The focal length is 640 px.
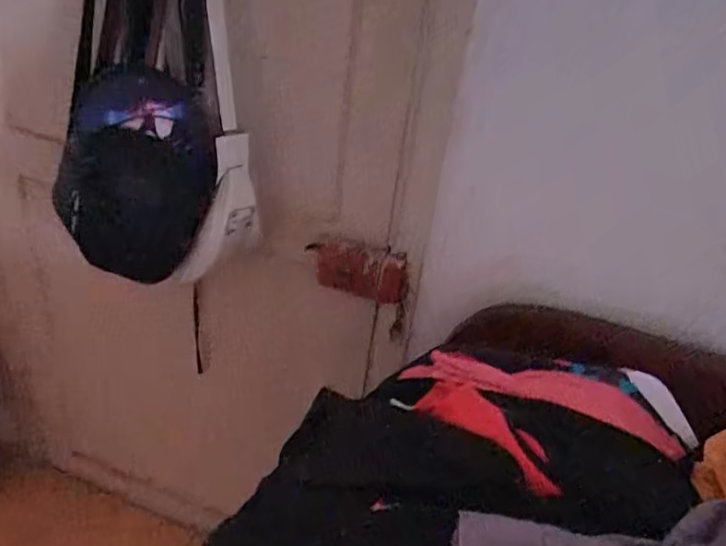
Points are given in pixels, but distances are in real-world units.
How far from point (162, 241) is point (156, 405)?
2.098 feet

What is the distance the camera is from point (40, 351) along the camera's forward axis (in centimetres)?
175.2

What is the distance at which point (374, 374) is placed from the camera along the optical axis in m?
1.17

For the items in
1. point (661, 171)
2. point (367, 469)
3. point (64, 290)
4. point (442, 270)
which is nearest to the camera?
point (367, 469)

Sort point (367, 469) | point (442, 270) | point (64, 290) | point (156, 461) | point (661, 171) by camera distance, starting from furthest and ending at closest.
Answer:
point (156, 461), point (64, 290), point (442, 270), point (661, 171), point (367, 469)

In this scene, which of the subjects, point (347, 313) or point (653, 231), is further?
point (347, 313)

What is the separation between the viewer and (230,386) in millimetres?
1855

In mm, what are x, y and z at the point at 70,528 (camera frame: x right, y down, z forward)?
(-815, 713, 1789)

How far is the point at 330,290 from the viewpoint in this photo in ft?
3.54

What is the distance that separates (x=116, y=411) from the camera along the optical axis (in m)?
1.87

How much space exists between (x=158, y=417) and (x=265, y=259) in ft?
3.36

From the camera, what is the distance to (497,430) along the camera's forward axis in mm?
644

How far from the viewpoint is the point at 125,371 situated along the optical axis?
5.954 feet

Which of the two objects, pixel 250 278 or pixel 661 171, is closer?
pixel 661 171

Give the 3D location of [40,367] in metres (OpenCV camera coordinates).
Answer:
(-0.893, 0.262, 1.779)

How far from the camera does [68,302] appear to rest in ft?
5.52

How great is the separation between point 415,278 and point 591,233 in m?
0.27

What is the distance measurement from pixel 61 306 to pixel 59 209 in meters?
0.29

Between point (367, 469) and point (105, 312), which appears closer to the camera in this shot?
point (367, 469)

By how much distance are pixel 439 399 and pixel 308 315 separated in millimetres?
511

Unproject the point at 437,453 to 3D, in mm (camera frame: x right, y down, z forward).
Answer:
(76, 185, 660)

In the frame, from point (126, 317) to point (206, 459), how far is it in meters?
0.53

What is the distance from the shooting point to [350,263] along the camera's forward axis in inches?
40.58
